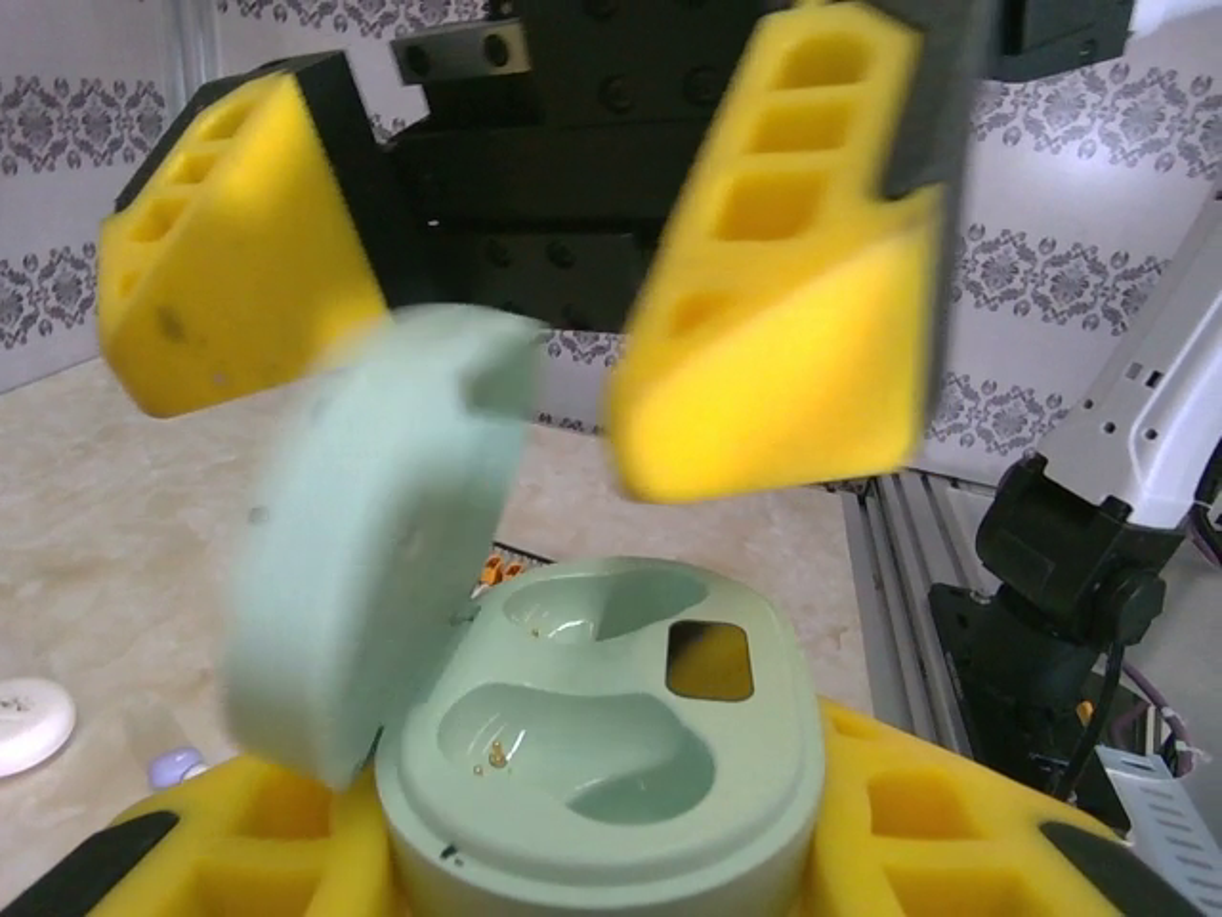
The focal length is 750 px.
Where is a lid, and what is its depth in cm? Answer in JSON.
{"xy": [392, 476], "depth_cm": 5.3}
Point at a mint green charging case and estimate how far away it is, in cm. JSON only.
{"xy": [600, 772], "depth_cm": 6.7}
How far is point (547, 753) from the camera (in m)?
0.068
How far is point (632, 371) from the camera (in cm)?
7.4
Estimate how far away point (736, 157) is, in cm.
8.3
